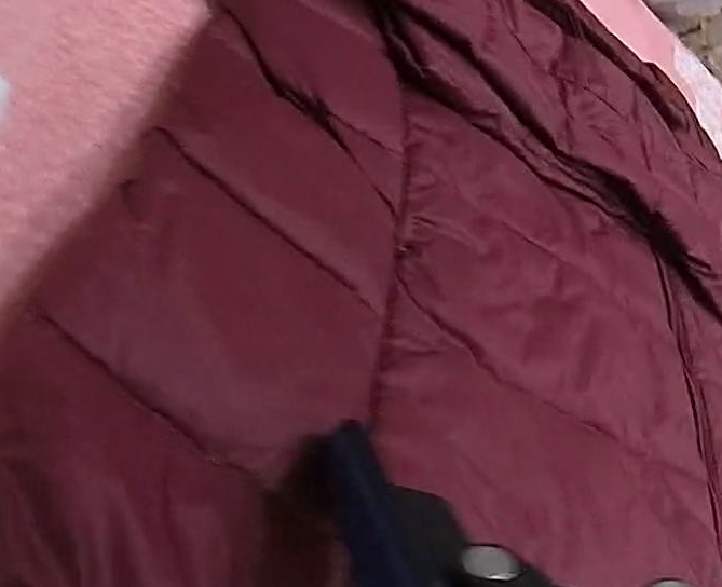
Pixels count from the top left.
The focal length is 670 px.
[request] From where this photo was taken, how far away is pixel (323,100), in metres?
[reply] 0.203
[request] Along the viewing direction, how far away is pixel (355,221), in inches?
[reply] 7.1
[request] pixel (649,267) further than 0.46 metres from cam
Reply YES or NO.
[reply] NO.
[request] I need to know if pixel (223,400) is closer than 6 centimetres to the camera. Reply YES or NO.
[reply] NO.
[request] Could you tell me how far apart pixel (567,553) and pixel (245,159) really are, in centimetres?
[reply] 13.8
